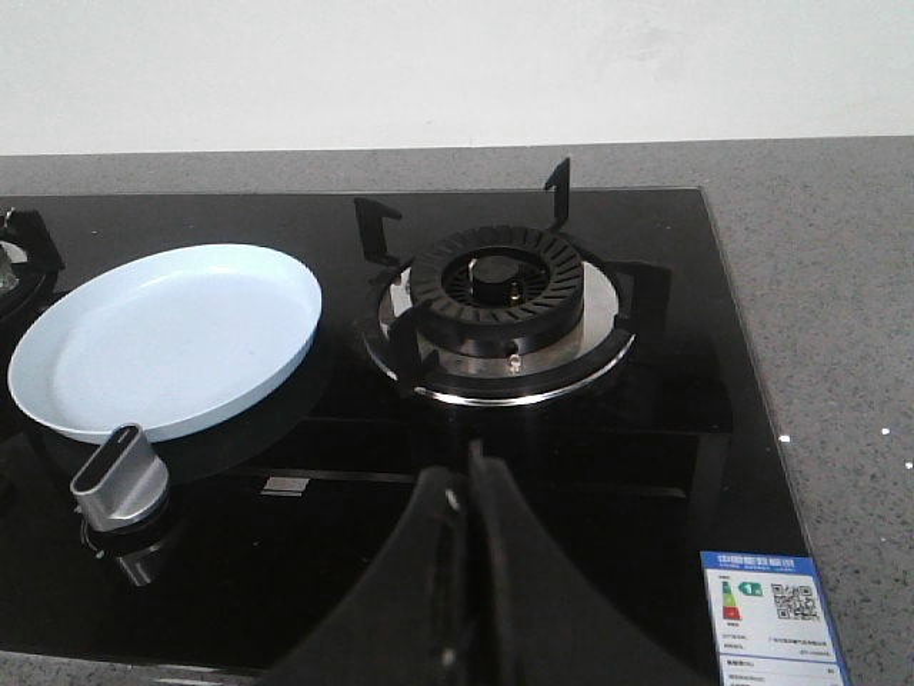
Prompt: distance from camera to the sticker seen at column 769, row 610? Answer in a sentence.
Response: The sticker seen at column 769, row 610 has a depth from the camera of 11in.

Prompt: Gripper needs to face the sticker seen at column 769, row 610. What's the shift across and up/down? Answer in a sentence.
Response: To point right at the sticker seen at column 769, row 610, I need to shift 5in to the right and 5in down.

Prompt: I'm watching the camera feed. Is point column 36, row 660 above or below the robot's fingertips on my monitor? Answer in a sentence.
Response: In the photo, point column 36, row 660 is below the robot's fingertips.

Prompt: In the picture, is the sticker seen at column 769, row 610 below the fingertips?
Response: Yes.

